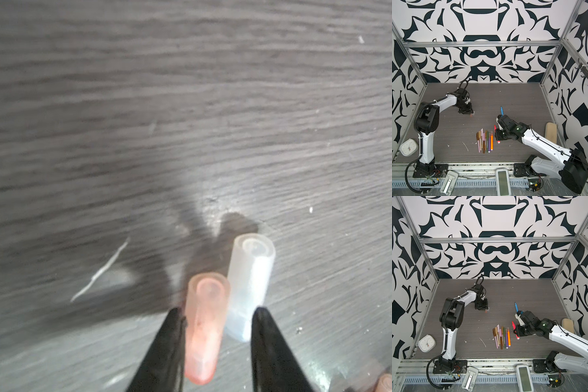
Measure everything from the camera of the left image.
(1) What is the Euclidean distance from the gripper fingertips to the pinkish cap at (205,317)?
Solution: 0.5 cm
